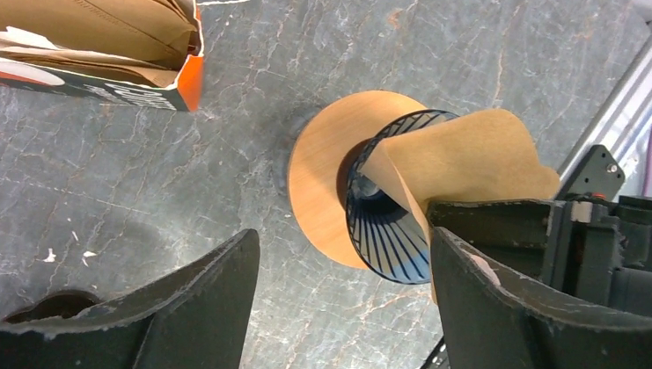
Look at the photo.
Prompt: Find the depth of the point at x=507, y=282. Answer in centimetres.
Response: 8.7 centimetres

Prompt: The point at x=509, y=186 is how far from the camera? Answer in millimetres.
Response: 203 millimetres

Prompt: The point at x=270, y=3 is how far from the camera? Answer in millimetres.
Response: 326 millimetres

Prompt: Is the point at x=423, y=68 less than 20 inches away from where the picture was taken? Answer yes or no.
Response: yes

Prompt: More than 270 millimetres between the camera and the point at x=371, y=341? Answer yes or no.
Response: yes

